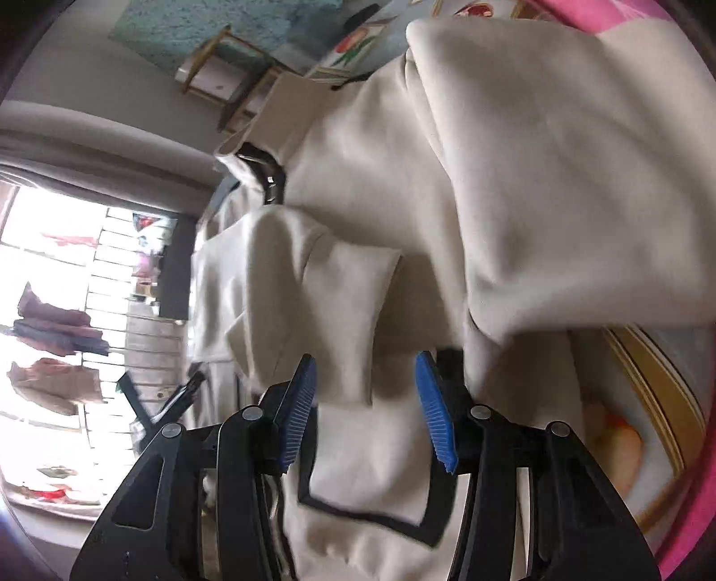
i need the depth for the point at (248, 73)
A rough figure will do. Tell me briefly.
Looks like 41 inches.
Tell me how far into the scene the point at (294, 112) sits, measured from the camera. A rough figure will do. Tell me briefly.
9 inches or so.
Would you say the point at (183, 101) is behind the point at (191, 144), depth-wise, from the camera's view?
No
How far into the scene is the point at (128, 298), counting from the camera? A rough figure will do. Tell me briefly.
72 inches from the camera.
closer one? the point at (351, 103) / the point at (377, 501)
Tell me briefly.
I'd say the point at (377, 501).
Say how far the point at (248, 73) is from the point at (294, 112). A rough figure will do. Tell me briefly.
Roughly 56 inches.
